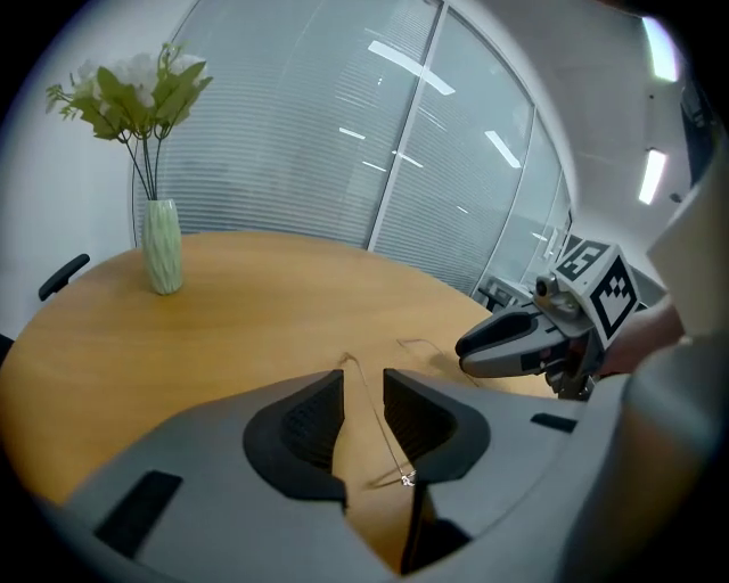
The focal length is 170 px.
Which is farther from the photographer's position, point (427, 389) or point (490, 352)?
point (490, 352)

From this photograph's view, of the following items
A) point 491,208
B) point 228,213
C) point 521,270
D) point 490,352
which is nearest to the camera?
point 490,352

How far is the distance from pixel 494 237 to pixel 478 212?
0.350 meters

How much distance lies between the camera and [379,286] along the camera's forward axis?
1.297 feet

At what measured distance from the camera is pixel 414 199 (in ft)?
2.529

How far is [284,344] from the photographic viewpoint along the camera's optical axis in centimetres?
17.6

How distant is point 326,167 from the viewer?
22.76 inches

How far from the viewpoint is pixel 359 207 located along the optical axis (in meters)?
0.709

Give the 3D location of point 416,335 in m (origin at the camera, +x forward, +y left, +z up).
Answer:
(0.263, -0.083, -0.072)

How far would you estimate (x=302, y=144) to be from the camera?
1.642 ft

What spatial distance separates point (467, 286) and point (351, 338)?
1.414m

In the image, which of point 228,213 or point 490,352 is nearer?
point 490,352

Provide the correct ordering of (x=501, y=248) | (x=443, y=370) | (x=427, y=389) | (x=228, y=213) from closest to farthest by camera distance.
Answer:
(x=427, y=389), (x=443, y=370), (x=228, y=213), (x=501, y=248)

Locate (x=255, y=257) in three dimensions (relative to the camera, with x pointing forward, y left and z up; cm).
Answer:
(34.1, 24.0, 7.2)

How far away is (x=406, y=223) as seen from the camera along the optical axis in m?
0.824

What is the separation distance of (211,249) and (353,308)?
0.358m

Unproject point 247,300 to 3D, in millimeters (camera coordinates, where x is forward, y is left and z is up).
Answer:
(217, 165, -14)

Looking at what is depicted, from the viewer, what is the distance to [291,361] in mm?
160

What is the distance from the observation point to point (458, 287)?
1270 millimetres

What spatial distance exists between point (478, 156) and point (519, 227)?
2.815 ft

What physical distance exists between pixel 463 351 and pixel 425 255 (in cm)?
87.8

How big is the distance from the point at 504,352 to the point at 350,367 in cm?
15.4
